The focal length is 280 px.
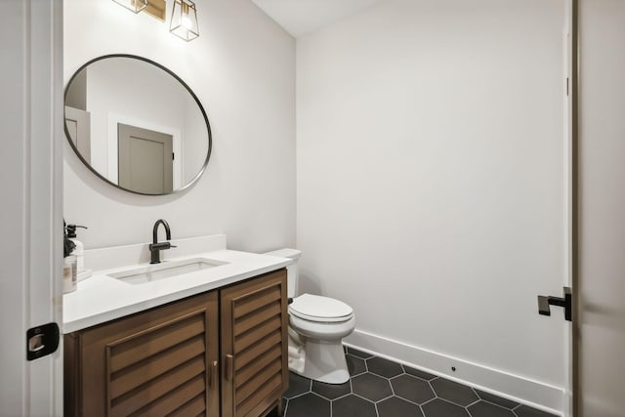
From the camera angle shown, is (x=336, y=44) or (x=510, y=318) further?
(x=336, y=44)

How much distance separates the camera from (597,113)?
0.45m

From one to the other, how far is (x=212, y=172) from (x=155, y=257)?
63cm

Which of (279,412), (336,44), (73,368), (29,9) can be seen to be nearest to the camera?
(29,9)

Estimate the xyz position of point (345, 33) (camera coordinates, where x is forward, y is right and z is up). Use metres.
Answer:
(2.23, 0.26, 1.41)

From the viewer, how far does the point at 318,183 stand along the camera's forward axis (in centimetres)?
239

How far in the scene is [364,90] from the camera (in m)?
2.14

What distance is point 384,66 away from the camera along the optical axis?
6.75 ft

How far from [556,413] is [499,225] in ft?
3.45

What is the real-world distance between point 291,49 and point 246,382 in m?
2.52

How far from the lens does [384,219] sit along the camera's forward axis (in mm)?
2066

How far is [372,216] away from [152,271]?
148 centimetres

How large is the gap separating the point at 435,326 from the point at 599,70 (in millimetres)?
1805

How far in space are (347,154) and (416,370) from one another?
1.63 m

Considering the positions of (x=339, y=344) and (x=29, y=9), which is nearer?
(x=29, y=9)

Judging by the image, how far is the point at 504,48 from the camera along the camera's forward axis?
1645mm

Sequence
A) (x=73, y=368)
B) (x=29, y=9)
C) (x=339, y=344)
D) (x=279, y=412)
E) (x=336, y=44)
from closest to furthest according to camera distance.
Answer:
(x=29, y=9), (x=73, y=368), (x=279, y=412), (x=339, y=344), (x=336, y=44)

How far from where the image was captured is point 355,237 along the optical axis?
2203 mm

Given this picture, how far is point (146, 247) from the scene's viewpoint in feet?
4.74

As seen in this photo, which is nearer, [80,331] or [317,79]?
[80,331]

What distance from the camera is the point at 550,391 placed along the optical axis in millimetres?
1526

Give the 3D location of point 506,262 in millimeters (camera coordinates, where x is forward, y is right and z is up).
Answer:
(1655, 1158, -321)

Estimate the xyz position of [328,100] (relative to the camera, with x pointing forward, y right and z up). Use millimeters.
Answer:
(2322, 135, 908)
